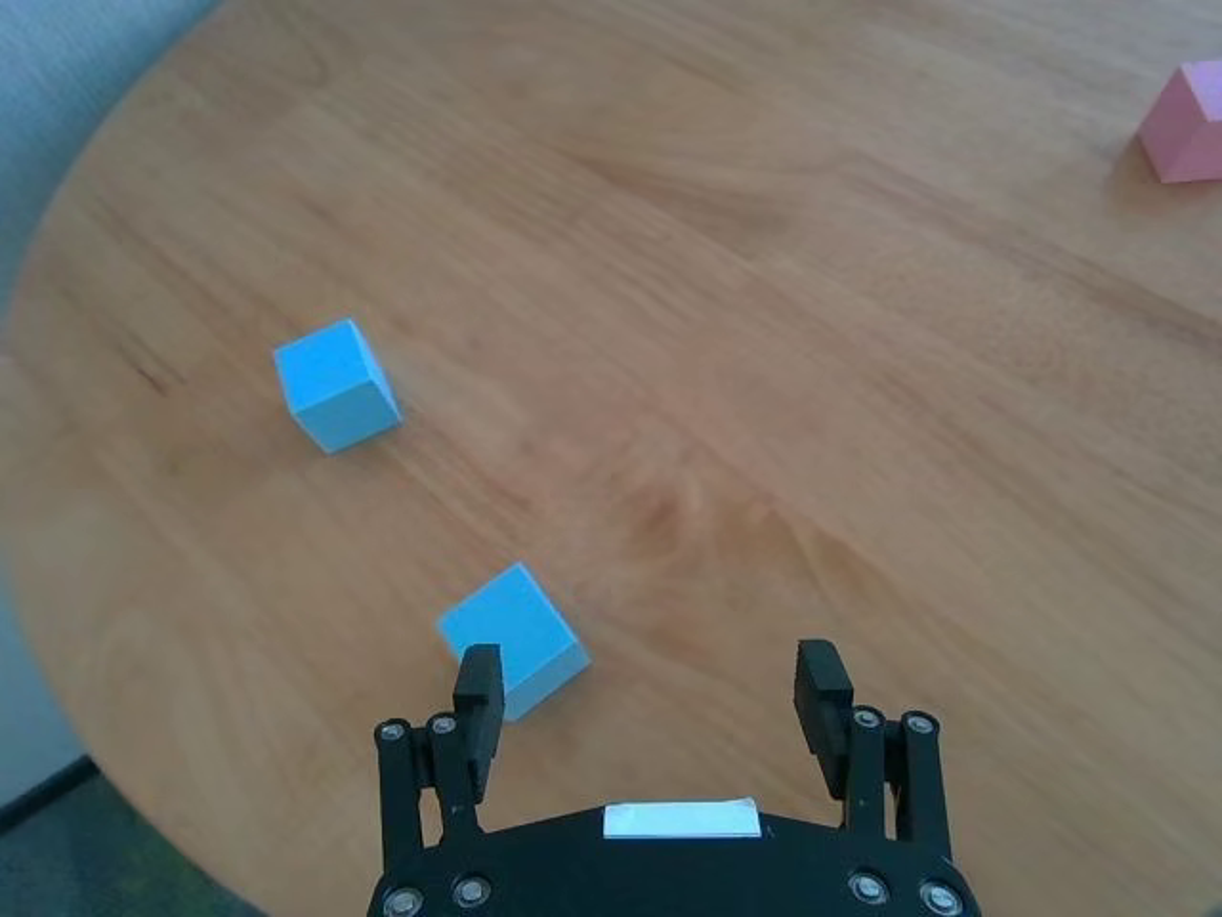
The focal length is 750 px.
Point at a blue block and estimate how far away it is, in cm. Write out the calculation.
Pixel: (510, 612)
Opposite edges: (475, 592), (551, 693)
Apparent size = sqrt((551 - 475)^2 + (693 - 592)^2) = 126 px
True size: about 3.8 cm
Depth = focal length * true size / apparent size = 750 * 3.8 / 126 = 22.6 cm
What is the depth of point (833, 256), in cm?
29.5
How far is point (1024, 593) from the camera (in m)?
0.23
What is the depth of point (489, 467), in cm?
27.0
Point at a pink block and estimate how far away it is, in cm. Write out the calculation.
Pixel: (1180, 132)
Opposite edges: (1180, 67), (1180, 180)
Apparent size = 180 - 67 = 113 px
True size: about 4.0 cm
Depth = focal length * true size / apparent size = 750 * 4.0 / 113 = 26.5 cm
